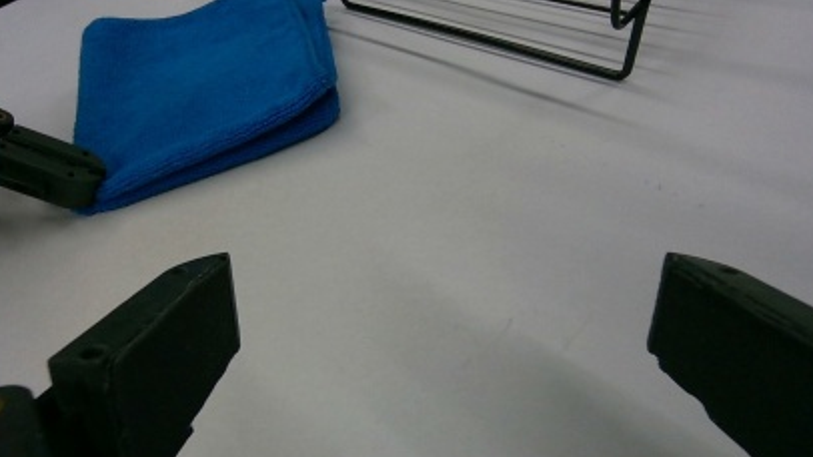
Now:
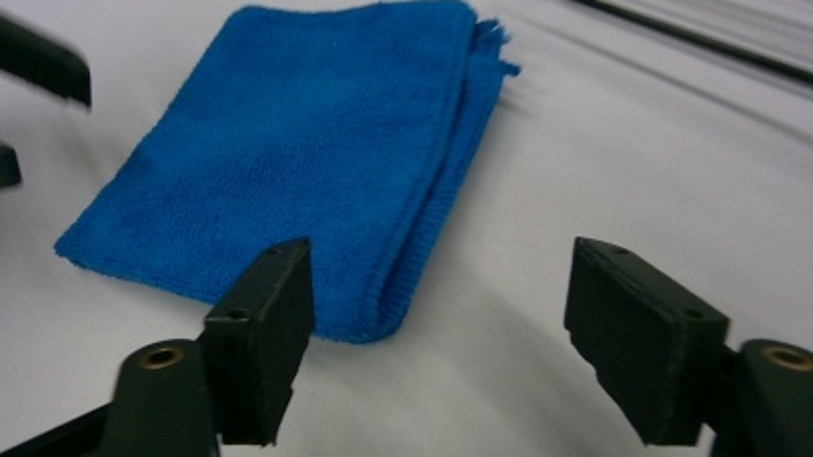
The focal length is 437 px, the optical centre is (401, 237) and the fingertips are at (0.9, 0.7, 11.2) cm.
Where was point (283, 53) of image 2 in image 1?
[159, 46]
